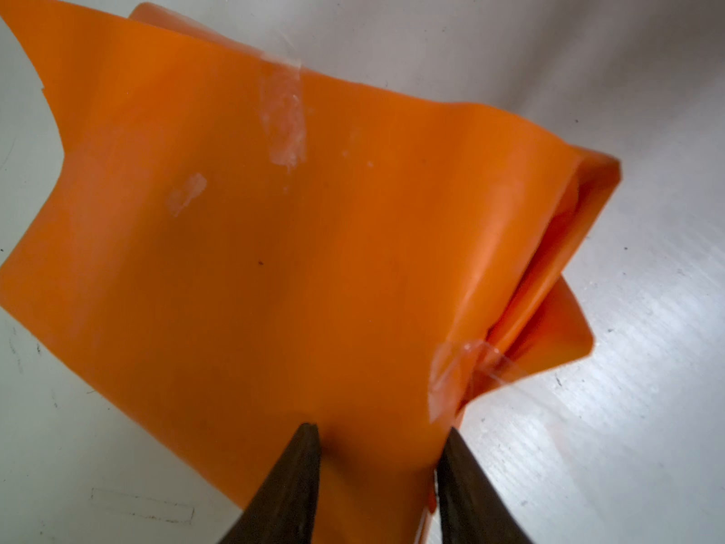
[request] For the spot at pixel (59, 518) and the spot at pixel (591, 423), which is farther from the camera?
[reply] The spot at pixel (59, 518) is the farther one.
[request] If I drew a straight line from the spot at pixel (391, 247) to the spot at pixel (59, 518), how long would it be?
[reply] Somewhere around 33.7 cm.
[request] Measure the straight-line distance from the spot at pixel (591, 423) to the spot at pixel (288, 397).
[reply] Somewhere around 14.0 cm.
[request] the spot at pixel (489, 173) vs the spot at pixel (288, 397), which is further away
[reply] Probably the spot at pixel (288, 397).
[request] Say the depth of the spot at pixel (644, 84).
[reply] 13.1 cm or so.
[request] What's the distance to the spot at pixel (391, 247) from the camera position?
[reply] Depth: 9.0 cm.
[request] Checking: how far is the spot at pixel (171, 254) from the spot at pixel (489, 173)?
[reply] About 12.2 cm, straight-line.
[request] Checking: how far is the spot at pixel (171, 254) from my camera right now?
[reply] 12.7 cm, roughly.
